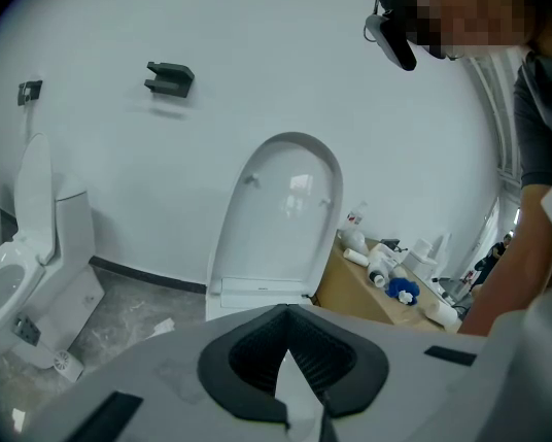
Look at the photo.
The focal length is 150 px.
(1) need distance the raised white oval lid at 276,214 to the surface at 190,238
a: 513 mm b: 1089 mm c: 2308 mm
Solution: a
(2) Tell me the distance from the viewpoint to the surface at 190,238.
a: 725 mm b: 342 mm
Solution: a
(3) In terms of distance from the camera, does the surface at 198,160 exceed the raised white oval lid at 276,214?
a: Yes b: No
Solution: a
(4) Depth estimate for the surface at 321,183, please.
a: 3090 mm b: 484 mm c: 898 mm d: 1666 mm
Solution: b
(5) Compare the depth of the surface at 185,291 and the surface at 212,157. Which is farther?
a: the surface at 212,157 b: the surface at 185,291
Solution: b
(6) Give me the direct distance from the surface at 185,291 to the surface at 198,160.
a: 781 mm b: 1446 mm
Solution: a
(7) what depth is the surface at 346,301 at
a: 235 mm b: 452 mm
Solution: b
